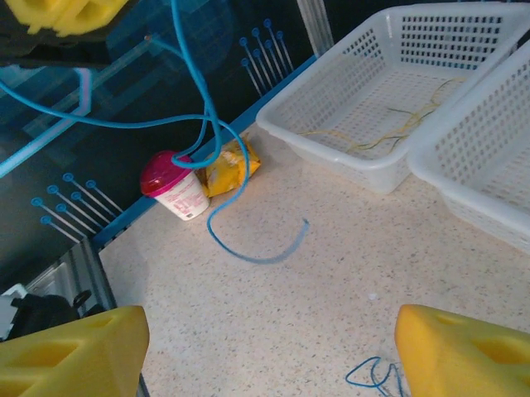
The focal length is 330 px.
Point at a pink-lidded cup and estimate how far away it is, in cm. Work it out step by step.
Location: (175, 186)
Endpoints: (148, 162), (200, 214)
Apparent size = sqrt((200 - 148)^2 + (214 - 162)^2) = 74 px
True size ≈ 12.7 cm
Depth = focal length * true size / apparent size = 330 * 12.7 / 74 = 56.6 cm
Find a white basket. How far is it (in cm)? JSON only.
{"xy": [394, 61], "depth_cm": 62.2}
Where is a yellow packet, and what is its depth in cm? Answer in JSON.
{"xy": [224, 175], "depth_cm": 57.2}
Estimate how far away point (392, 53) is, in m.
0.615
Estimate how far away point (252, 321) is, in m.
0.416
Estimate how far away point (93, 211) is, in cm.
68.8
